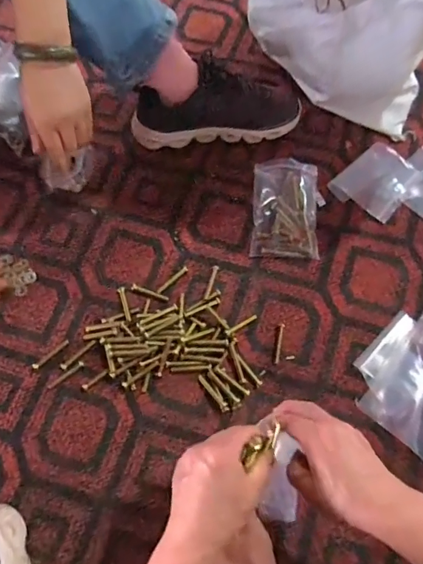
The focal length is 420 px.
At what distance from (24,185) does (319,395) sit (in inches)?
21.13

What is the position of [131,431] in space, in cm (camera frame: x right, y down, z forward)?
(-10.1, 18.8, 53.1)

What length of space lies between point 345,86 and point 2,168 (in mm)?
550

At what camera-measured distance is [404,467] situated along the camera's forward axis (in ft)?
1.673

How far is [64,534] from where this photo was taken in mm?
498

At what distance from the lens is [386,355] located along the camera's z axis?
553mm

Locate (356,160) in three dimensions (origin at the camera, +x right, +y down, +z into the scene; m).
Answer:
(0.226, -0.190, 0.659)

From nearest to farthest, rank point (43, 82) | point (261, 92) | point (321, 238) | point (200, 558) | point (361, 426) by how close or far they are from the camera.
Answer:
point (200, 558)
point (43, 82)
point (361, 426)
point (321, 238)
point (261, 92)

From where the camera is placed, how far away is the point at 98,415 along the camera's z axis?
0.538m

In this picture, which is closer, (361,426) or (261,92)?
(361,426)

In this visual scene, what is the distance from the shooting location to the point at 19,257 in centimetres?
60.9

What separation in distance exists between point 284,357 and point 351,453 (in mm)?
219

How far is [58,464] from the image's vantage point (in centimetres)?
51.9

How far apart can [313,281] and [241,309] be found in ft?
0.365

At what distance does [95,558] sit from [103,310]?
0.973ft

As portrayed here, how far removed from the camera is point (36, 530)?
50.0 centimetres

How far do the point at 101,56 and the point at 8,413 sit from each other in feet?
1.565

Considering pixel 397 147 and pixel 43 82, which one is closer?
pixel 43 82

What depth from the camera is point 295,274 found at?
0.602 m

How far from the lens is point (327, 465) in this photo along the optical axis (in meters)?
0.344

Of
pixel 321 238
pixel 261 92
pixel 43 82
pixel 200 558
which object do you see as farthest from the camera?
pixel 261 92

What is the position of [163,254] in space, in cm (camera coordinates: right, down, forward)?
(-6.9, -4.0, 61.5)

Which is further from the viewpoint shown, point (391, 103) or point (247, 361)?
point (391, 103)
